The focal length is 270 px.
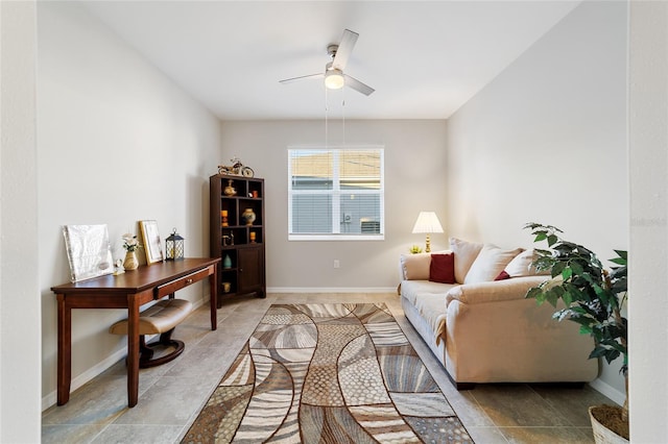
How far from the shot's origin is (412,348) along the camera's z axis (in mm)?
2434

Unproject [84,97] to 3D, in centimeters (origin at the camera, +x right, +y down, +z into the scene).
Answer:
(-180, -90, 197)

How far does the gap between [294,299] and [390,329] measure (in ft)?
5.20

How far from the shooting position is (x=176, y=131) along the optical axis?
124 inches

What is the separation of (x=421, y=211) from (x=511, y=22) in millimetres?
2582

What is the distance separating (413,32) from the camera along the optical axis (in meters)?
2.28

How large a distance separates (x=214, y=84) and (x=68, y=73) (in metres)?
1.50

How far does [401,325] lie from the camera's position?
9.72ft

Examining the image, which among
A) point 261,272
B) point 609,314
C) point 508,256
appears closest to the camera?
point 609,314

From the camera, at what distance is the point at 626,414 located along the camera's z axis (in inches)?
47.1

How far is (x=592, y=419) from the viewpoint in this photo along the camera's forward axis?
1.26 m

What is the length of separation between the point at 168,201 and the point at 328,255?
2311 mm

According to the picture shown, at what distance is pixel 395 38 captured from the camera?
2348 millimetres

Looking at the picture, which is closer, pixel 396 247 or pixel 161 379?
pixel 161 379

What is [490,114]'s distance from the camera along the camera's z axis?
3.12 metres

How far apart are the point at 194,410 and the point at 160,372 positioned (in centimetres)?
63

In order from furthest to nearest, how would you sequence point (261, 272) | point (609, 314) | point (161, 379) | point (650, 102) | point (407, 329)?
point (261, 272)
point (407, 329)
point (161, 379)
point (609, 314)
point (650, 102)

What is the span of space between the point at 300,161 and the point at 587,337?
12.7 ft

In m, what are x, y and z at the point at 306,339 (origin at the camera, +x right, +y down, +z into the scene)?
(-0.27, 1.13, 2.64)

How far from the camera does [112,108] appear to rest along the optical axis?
2.23 meters

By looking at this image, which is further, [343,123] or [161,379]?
[343,123]

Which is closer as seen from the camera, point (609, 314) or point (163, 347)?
point (609, 314)

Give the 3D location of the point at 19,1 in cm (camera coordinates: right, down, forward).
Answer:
(-61, -42, 53)
